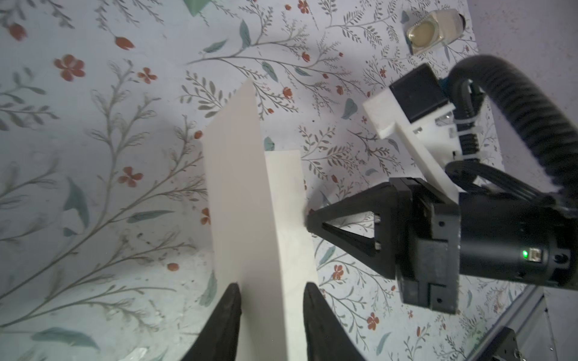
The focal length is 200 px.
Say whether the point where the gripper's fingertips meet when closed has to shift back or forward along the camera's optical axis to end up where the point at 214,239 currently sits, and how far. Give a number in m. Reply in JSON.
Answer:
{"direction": "forward", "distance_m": 0.069}

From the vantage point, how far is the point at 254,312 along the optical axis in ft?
0.293

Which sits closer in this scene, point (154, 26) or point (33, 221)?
point (33, 221)

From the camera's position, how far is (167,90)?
0.540 ft

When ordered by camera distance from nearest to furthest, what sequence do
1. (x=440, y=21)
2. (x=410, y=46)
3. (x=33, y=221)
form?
(x=33, y=221)
(x=440, y=21)
(x=410, y=46)

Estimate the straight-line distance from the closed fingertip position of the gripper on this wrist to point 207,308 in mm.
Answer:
92

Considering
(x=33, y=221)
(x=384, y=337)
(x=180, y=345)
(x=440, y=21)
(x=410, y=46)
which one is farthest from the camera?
(x=410, y=46)

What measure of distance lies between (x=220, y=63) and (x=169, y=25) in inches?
1.85

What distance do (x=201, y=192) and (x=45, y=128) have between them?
0.339ft

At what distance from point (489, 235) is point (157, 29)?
276 mm

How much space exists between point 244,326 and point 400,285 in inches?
4.27

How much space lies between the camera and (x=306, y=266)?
19.9cm

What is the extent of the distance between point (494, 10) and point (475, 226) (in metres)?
0.642

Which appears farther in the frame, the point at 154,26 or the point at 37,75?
the point at 154,26

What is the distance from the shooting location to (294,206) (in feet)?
0.660

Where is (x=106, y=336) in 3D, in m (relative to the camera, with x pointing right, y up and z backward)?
(-0.107, -0.096, -0.131)

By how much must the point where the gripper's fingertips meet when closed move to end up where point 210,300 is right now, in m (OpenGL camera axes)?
(-0.047, -0.039, -0.066)

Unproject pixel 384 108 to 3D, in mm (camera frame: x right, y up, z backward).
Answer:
(82, 48, -147)

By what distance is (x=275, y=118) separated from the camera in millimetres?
205

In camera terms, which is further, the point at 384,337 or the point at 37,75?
the point at 384,337

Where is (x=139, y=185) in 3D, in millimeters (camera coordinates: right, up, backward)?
(-97, -5, -148)

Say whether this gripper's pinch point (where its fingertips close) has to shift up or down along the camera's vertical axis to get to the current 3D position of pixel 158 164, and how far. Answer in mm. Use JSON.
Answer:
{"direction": "up", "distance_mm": 61}

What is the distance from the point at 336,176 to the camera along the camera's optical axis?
0.760 feet

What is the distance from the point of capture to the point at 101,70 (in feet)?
0.481

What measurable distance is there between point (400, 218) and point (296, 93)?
0.152 meters

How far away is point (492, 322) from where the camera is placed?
34.6cm

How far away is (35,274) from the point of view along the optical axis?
0.395 ft
